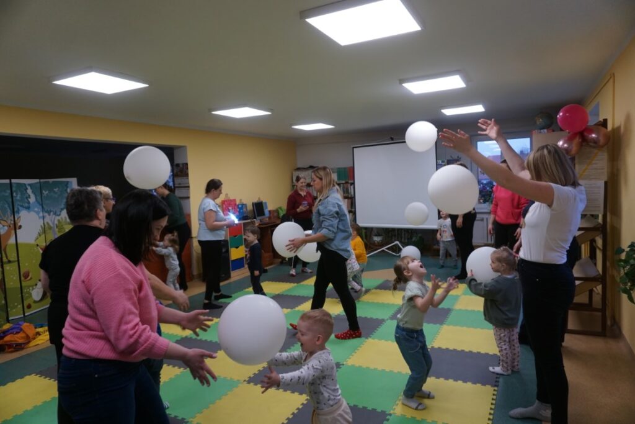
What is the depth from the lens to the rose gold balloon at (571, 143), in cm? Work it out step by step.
Edges: (564, 151), (580, 134)
True size across the view ≈ 21.4 cm
Size in the image = √((580 − 564)² + (151 − 134)²) = 23 px
Focal length ≈ 400 px
Distance = focal length × true size ÷ size in the image = 400 × 21.4 ÷ 23 = 372.2 cm
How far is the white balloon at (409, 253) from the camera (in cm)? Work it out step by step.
Edges: (400, 252), (420, 255)
True size across the view ≈ 27.5 cm
Size in the image = √((420 − 400)² + (255 − 252)²) = 20 px
Distance = focal length × true size ÷ size in the image = 400 × 27.5 ÷ 20 = 550.0 cm
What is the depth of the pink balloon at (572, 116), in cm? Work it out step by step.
Edges: (556, 118), (589, 118)
True size across the view ≈ 29.2 cm
Size in the image = 589 − 556 = 33 px
Distance = focal length × true size ÷ size in the image = 400 × 29.2 ÷ 33 = 353.9 cm
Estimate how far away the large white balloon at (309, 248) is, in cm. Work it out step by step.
Edges: (308, 230), (308, 263)
True size across the view ≈ 35.9 cm
Size in the image = 263 − 230 = 33 px
Distance = focal length × true size ÷ size in the image = 400 × 35.9 ÷ 33 = 435.2 cm
